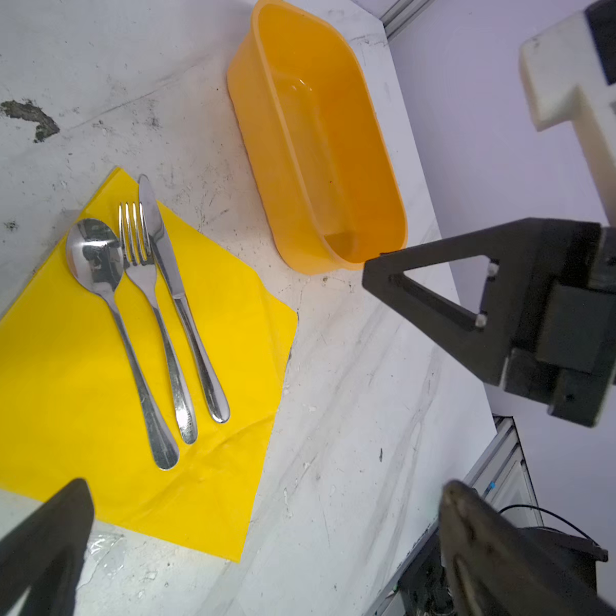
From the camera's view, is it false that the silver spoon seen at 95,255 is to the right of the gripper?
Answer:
yes
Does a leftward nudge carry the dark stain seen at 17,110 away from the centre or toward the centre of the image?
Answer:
away from the centre
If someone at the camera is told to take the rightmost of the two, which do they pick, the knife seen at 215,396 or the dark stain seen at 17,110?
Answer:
the knife
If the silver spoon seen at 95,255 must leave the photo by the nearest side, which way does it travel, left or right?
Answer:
left
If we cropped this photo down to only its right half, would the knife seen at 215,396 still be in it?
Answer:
no
